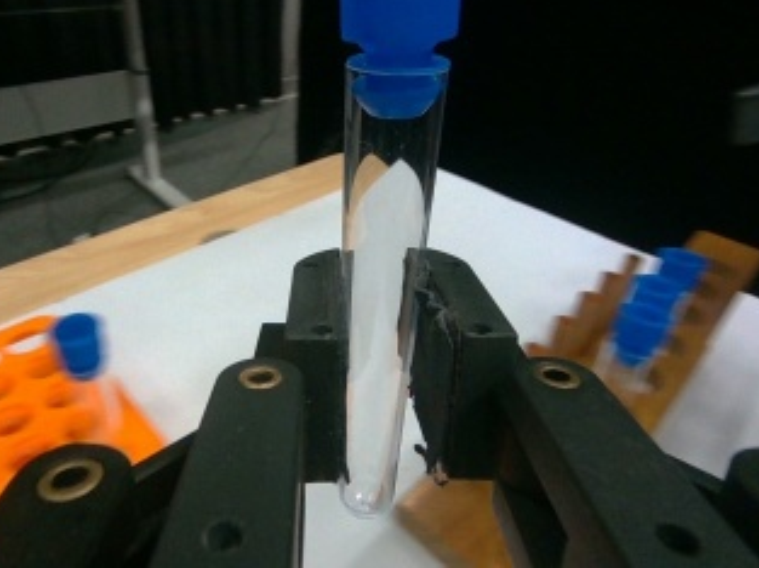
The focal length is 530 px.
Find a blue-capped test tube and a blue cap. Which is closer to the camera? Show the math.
Blue-capped test tube: pixel (396, 18), depth ≈ 5.7 cm
Blue cap: pixel (76, 331), depth ≈ 17.1 cm
Compare the depths: 5.7 < 17.1
Answer: blue-capped test tube
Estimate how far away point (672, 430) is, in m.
0.302
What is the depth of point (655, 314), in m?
0.185
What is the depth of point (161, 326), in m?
0.347
